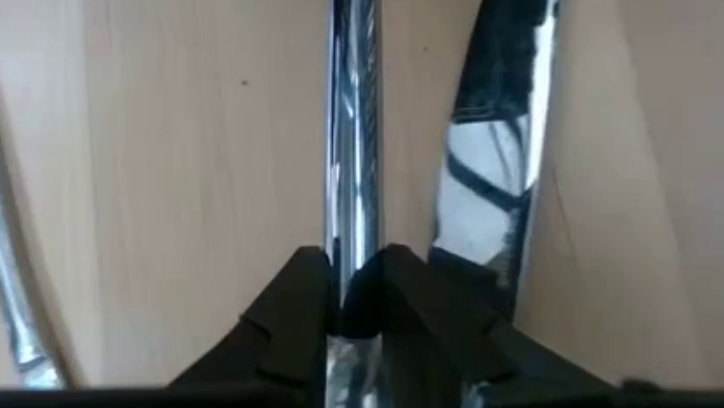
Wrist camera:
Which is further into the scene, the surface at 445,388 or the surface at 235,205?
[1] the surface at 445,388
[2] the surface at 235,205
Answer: [2]
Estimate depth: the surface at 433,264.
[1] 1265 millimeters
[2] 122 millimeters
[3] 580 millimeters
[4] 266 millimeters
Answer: [2]
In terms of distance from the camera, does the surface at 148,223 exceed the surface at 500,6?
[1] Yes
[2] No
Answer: [1]
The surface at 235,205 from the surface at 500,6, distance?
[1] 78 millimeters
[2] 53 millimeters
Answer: [1]
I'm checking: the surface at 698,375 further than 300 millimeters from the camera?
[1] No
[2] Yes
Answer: [1]
